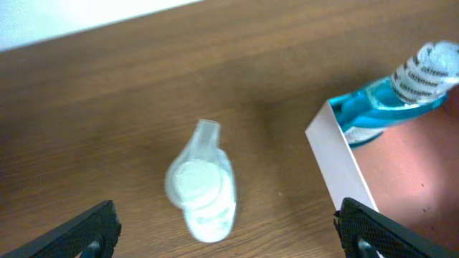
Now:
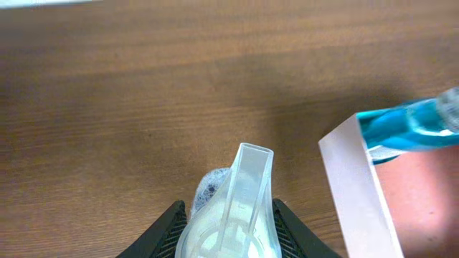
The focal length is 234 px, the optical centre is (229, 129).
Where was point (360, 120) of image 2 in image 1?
[333, 105]
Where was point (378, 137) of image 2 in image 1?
[350, 120]
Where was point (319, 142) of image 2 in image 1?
[305, 132]
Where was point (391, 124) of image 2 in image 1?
[358, 105]
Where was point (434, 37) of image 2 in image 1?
[405, 18]
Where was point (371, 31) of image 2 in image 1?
[344, 21]
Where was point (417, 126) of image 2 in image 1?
[379, 104]
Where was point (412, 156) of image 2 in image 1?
[396, 134]
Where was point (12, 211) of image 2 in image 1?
[29, 234]
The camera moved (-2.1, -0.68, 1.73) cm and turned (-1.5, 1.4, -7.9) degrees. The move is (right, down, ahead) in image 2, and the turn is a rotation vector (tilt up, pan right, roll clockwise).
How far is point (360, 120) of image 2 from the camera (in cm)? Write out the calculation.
In image 1: (333, 105)
Lens distortion: small
Corrected for the turn = (333, 105) rotated by (1.5, -1.4, 7.9) degrees = (329, 113)
Disparity in x = 329 - 360 = -31 px
Pixels from centre = 329 - 229 = 100 px
Depth = (focal length * move right - pixels from centre * move ahead) / disparity = (234 * (-2.1) - 100 * 1.73) / (-31) = (-491.4 - 173) / (-31) = -664.4 / (-31) = 21.4 cm
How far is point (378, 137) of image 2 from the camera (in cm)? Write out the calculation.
In image 1: (350, 120)
Lens distortion: small
Corrected for the turn = (350, 120) rotated by (1.5, -1.4, 7.9) degrees = (343, 130)
Disparity in x = 343 - 378 = -35 px
Pixels from centre = 343 - 229 = 114 px
Depth = (focal length * move right - pixels from centre * move ahead) / disparity = (234 * (-2.1) - 114 * 1.73) / (-35) = (-491.4 - 197.22) / (-35) = -688.62 / (-35) = 19.7 cm
